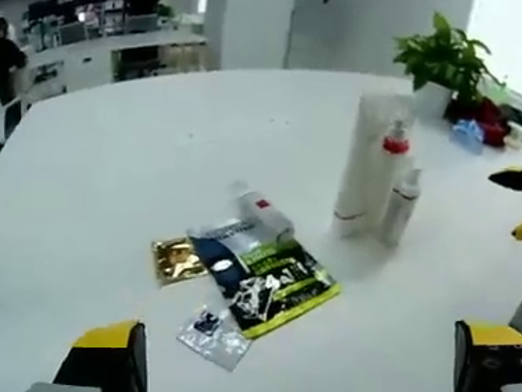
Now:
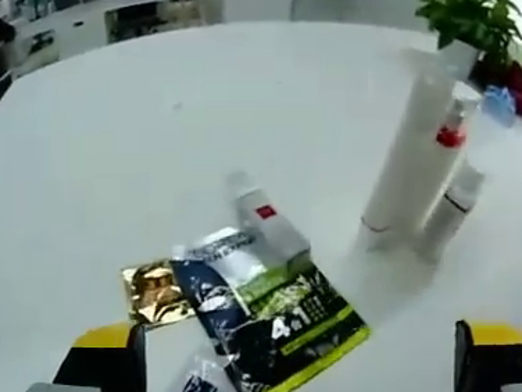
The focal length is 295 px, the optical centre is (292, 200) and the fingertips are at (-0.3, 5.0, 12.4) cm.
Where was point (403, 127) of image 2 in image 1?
[356, 137]
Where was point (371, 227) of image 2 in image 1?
[340, 216]
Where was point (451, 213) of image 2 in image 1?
[401, 203]
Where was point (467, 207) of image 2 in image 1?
[412, 196]
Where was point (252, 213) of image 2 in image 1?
[253, 206]
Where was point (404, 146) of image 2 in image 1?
[359, 153]
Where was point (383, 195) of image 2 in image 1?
[347, 191]
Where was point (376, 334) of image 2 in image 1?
[346, 290]
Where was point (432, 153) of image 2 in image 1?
[381, 158]
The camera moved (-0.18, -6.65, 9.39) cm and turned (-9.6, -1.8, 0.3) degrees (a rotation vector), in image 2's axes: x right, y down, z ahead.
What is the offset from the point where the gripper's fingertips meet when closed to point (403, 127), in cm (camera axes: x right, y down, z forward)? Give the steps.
Same point in image 1: (356, 137)
Lens distortion: small
Without the rotation = (356, 137) rotated by (9.6, 1.8, -0.3) degrees = (369, 82)
Parallax in y = 82 - 127 = -45 px
Pixels from centre = 82 - 200 = -118 px
Depth = (focal length × move down - pixels from centre × move ahead) / parallax = (295 × (-6.65) - (-118) × 9.39) / (-45) = (-1961.75 - (-1108.02)) / (-45) = -853.73 / (-45) = 19.0 cm
Right of the camera ≈ 7.6 cm
Down from the camera ≈ -5.0 cm
Offset = (right, down, depth) - fingertips = (7.6, -5.0, 19.0) - (-0.3, 5.0, 12.4) = (7.9, -10.0, 6.6) cm
Between the fingers? no
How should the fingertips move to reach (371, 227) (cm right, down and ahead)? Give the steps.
Same point in image 1: (340, 216)
Lens distortion: small
Without the rotation = (340, 216) rotated by (9.6, 1.8, -0.3) degrees = (350, 166)
Parallax in y = 166 - 227 = -61 px
Pixels from centre = 166 - 200 = -34 px
Depth = (focal length × move down - pixels from centre × move ahead) / parallax = (295 × (-6.65) - (-34) × 9.39) / (-61) = (-1961.75 - (-319.26)) / (-61) = -1642.49 / (-61) = 26.9 cm
Right of the camera ≈ 7.4 cm
Down from the camera ≈ 2.5 cm
Offset = (right, down, depth) - fingertips = (7.4, 2.5, 26.9) - (-0.3, 5.0, 12.4) = (7.7, -2.5, 14.5) cm
Between the fingers? no
